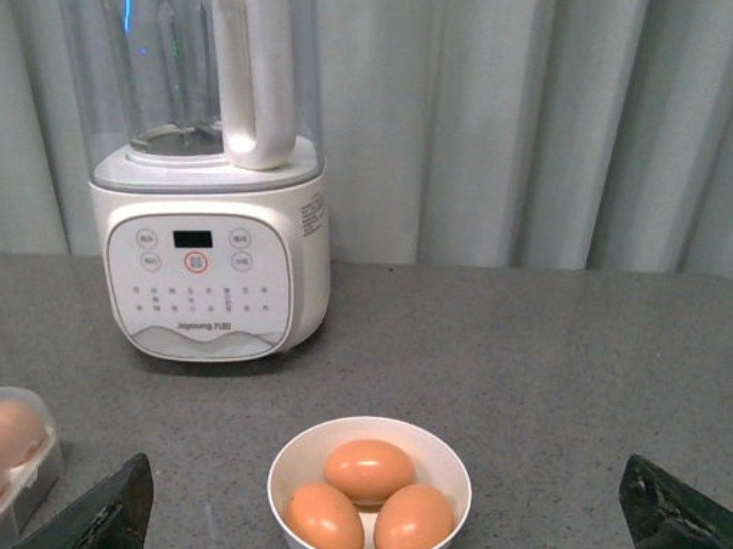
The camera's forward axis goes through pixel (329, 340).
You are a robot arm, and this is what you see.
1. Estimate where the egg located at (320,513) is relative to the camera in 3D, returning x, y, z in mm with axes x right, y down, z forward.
(-5, 97, 320)
